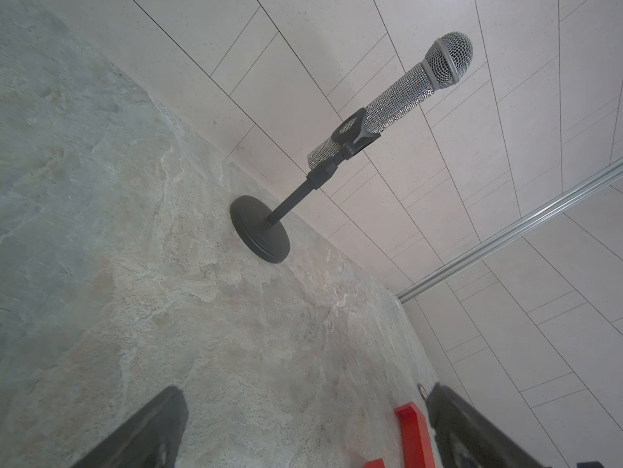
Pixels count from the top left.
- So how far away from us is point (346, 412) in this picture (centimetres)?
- The depth is 30.4 cm.
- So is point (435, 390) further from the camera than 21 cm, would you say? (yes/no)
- No
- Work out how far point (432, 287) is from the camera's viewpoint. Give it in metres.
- Roughly 0.887 m from the viewpoint.
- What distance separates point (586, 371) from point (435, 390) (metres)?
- Roughly 0.831 m in a straight line.
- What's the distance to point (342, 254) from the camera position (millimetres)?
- The camera is 643 mm from point (342, 254).
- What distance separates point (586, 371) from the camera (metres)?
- That's 0.603 m.
